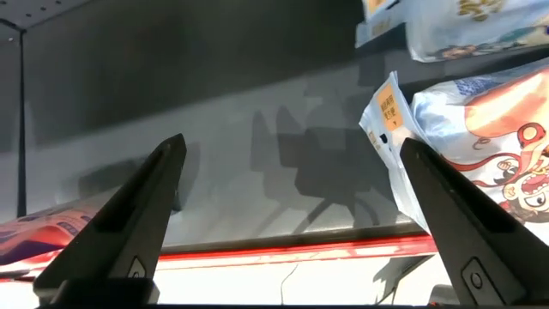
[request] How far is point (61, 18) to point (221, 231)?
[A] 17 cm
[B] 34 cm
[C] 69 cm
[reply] [B]
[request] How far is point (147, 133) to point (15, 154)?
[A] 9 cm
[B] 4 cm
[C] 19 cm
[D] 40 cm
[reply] [C]
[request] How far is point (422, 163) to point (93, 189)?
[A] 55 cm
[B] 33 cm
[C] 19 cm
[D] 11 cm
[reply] [B]
